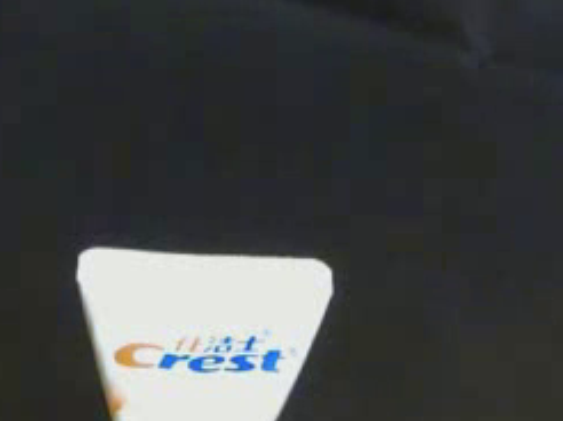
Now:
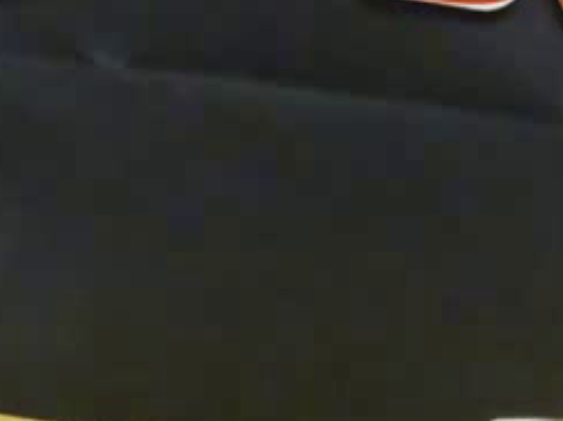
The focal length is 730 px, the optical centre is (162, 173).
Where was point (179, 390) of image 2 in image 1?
out of view
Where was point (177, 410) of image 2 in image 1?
out of view
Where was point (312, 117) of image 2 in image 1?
out of view
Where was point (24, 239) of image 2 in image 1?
out of view
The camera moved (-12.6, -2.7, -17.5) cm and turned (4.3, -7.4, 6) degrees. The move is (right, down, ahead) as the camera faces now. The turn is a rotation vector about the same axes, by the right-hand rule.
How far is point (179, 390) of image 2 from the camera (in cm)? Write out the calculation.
Same point in image 1: out of view, so can't triangulate
Estimated depth ≈ 62.0 cm
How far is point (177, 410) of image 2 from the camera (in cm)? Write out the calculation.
Same point in image 1: out of view, so can't triangulate
Estimated depth ≈ 62.5 cm
